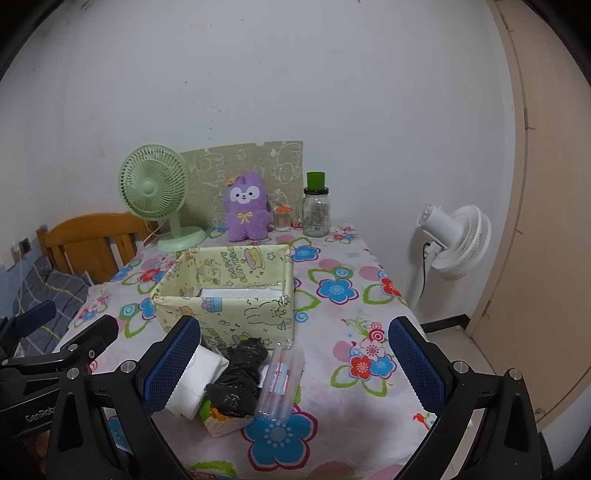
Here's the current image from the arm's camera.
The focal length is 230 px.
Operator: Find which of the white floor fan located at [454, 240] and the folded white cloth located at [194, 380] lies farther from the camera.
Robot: The white floor fan
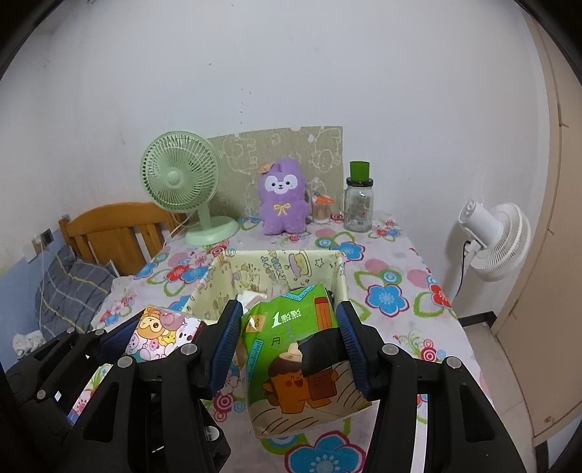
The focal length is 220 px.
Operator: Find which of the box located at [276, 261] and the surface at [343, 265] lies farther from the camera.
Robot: The box located at [276, 261]
